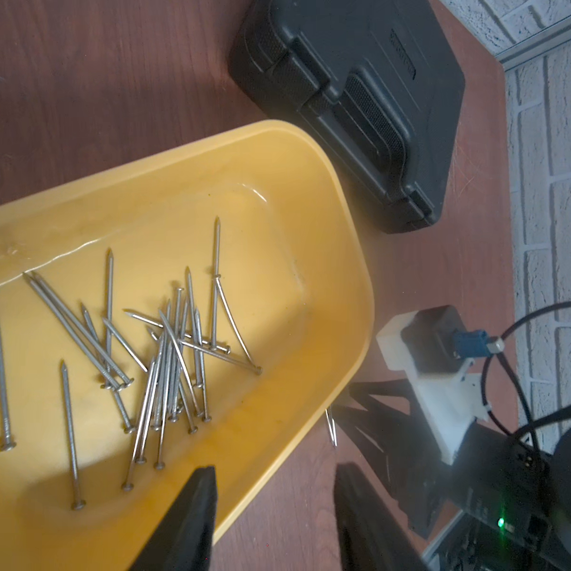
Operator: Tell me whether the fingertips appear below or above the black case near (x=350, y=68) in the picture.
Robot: below
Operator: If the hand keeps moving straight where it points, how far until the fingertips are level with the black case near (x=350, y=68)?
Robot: 21.3 cm
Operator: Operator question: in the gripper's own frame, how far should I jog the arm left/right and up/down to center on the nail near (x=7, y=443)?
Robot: left 13.4 cm, down 4.5 cm
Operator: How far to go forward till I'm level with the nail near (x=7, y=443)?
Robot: 4.8 cm
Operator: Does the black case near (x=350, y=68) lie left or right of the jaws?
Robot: right
